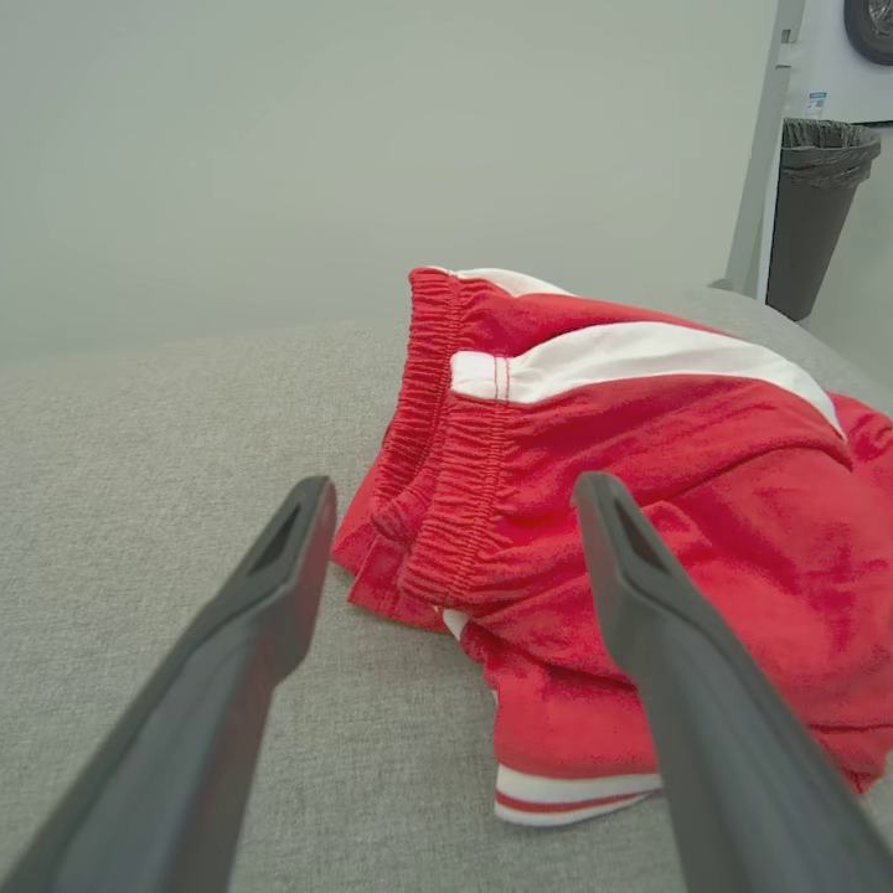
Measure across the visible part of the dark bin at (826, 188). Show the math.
Actual size ≈ 30.7 cm
Edges: (815, 298), (833, 122)
Apparent size = sqrt((833 - 815)^2 + (298 - 122)^2) = 177 px
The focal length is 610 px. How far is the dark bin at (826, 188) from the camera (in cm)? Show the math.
Distance from the camera = focal length * actual size / apparent size = 610 * 30.7 / 177 = 105.8 cm
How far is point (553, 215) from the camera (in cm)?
65.8
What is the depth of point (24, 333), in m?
0.701
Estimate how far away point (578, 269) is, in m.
0.695
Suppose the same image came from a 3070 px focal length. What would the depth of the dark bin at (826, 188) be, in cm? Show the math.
Distance from the camera = focal length * actual size / apparent size = 3070 * 30.7 / 177 = 532.5 cm
